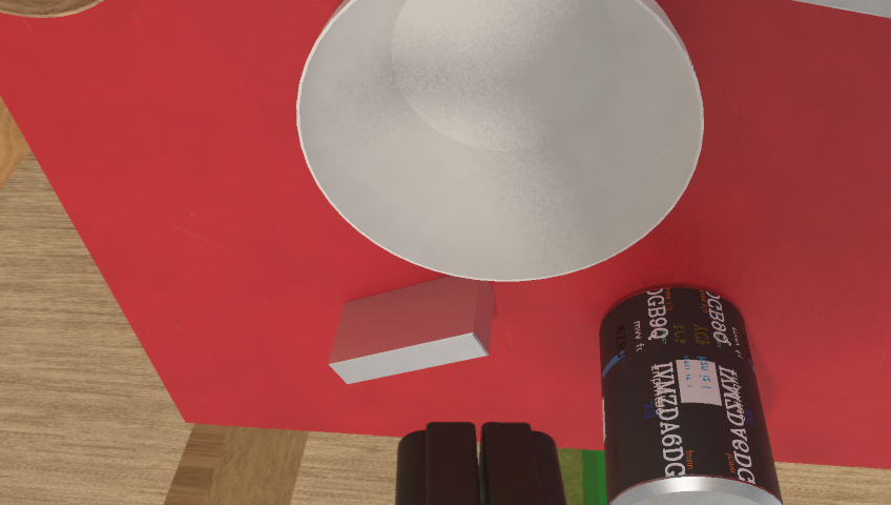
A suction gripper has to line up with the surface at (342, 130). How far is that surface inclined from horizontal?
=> ~68°.
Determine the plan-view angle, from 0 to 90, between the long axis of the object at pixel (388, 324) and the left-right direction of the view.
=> ~26°.
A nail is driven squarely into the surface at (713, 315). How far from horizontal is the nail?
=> ~0°.
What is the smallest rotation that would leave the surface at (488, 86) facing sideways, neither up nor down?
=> ~90°.
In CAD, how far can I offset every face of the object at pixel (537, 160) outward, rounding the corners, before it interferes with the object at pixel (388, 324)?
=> ~2.2 in.
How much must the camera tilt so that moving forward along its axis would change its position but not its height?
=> ~43°.
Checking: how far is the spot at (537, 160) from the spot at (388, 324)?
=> ~4.8 in.
